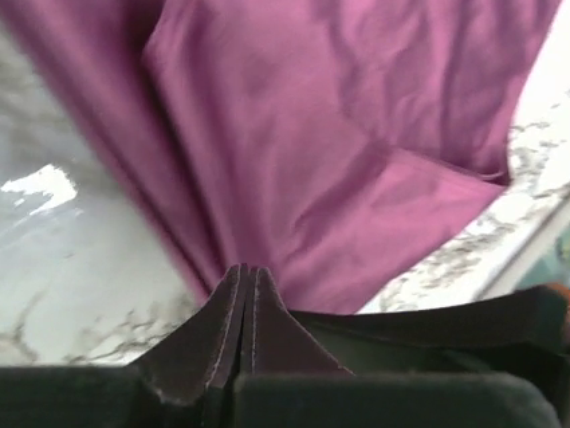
farther item, pixel column 368, row 71 vs pixel column 561, row 90 = pixel column 561, row 90
far object pixel column 344, row 101 vs pixel column 562, row 399 = pixel column 344, row 101
greater camera distance (pixel column 385, row 299, pixel column 184, row 200) = pixel column 385, row 299
distance camera to pixel column 559, row 39 = 349 mm
pixel column 561, row 90 to pixel column 184, row 200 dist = 318 mm
straight-line distance pixel column 559, row 39 to pixel column 368, row 71 = 193 mm
